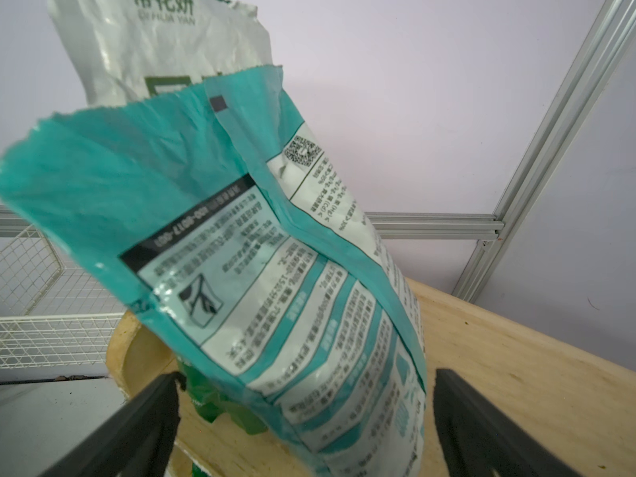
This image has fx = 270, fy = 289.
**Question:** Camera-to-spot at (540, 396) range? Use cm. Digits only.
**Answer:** 20

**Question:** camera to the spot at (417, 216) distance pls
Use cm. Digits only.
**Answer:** 45

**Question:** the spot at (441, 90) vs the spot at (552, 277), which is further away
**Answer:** spot at (552, 277)

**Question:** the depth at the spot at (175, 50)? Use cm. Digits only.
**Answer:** 9

